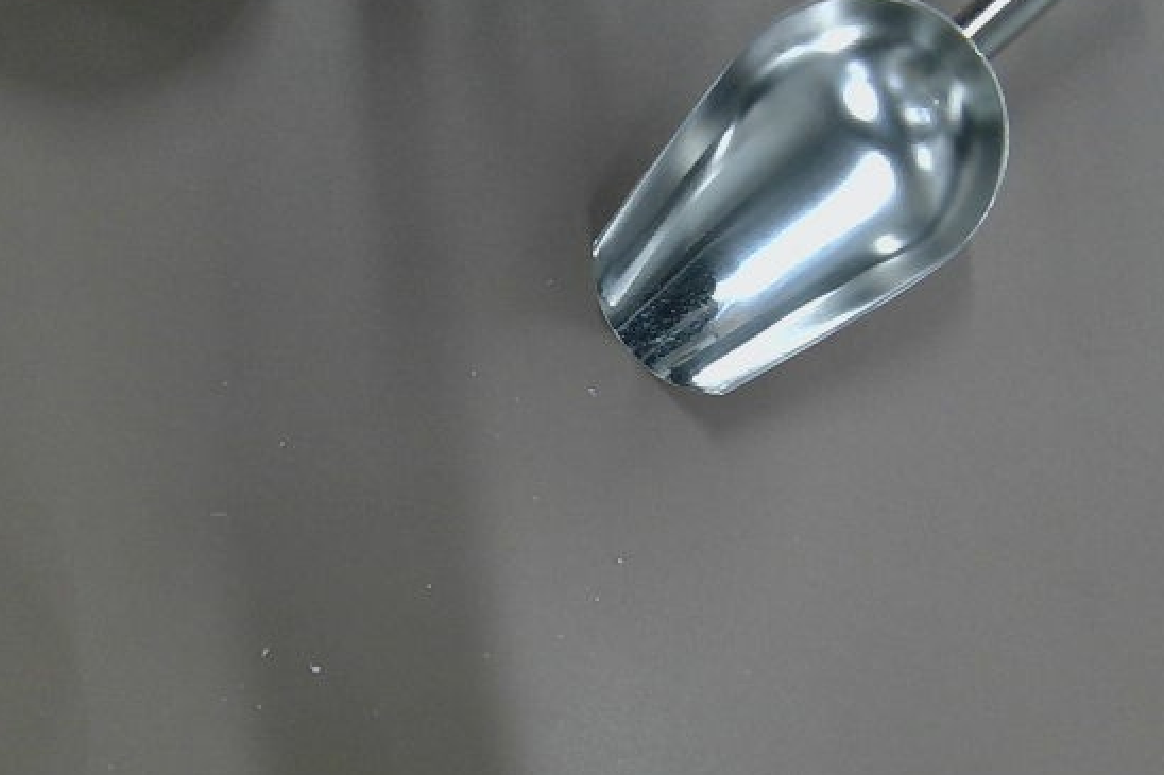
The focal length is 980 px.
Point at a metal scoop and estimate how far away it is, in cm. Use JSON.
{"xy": [814, 190], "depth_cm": 33.5}
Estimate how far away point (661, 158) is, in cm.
33.0
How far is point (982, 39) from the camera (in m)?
0.312
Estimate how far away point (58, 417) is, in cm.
35.8
